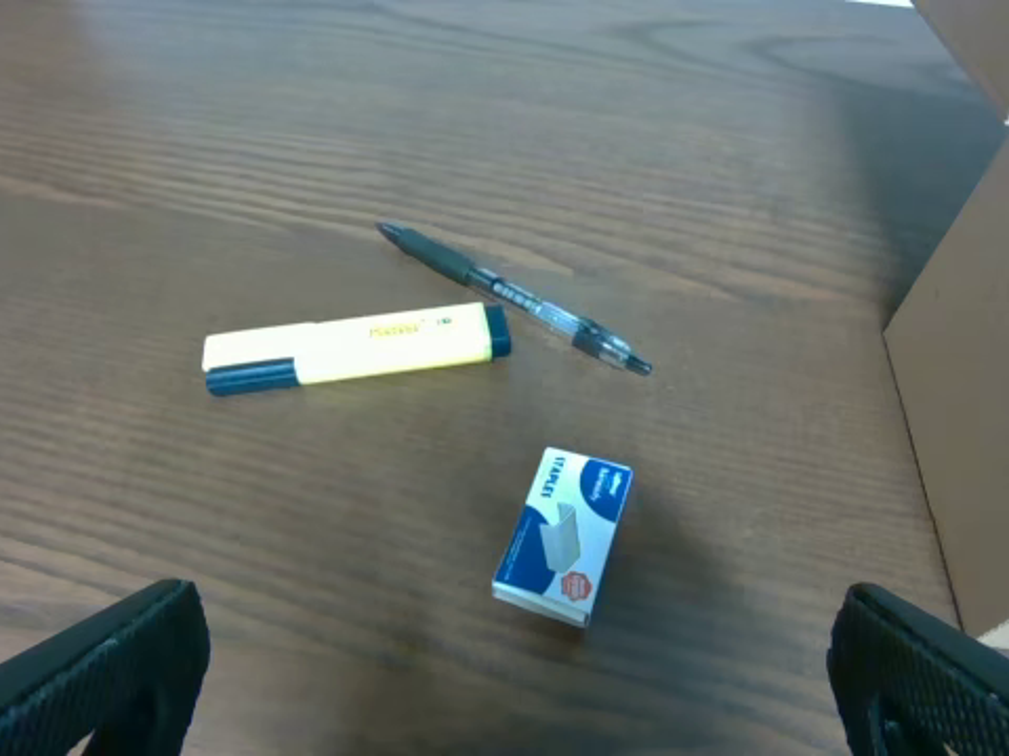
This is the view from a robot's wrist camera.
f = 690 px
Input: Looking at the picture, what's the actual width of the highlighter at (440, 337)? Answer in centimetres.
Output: 2.2 cm
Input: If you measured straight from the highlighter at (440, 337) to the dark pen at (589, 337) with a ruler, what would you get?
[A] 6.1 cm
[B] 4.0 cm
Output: A
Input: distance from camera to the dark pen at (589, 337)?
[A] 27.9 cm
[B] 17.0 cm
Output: A
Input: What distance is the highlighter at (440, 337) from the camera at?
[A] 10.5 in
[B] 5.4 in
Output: A
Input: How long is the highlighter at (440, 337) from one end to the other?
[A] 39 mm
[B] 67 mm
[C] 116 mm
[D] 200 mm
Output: C
